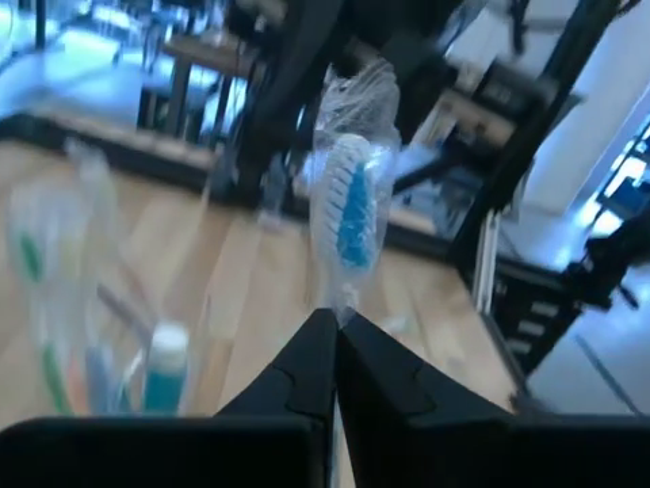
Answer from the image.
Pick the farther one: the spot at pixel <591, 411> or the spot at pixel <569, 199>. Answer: The spot at pixel <569, 199>
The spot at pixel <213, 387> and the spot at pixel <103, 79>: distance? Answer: Roughly 13.2 feet
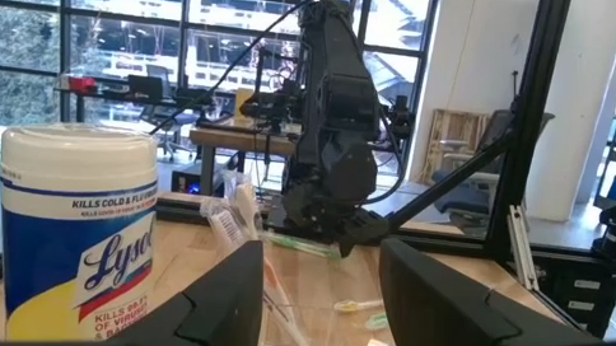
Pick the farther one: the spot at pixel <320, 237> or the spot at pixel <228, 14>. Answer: The spot at pixel <228, 14>
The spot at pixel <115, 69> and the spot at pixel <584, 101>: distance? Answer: Roughly 16.1 feet
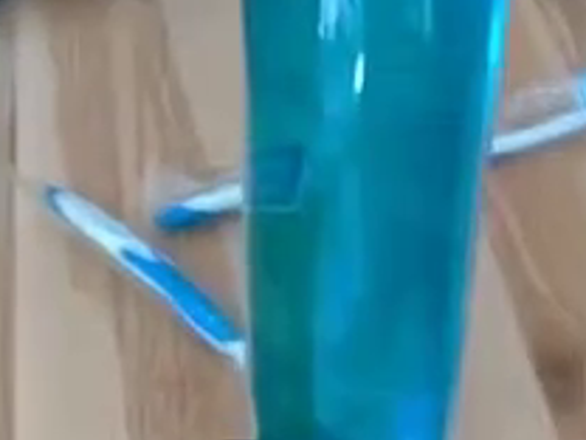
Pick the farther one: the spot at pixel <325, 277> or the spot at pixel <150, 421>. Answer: The spot at pixel <150, 421>
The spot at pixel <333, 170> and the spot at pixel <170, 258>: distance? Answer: Roughly 0.8 feet
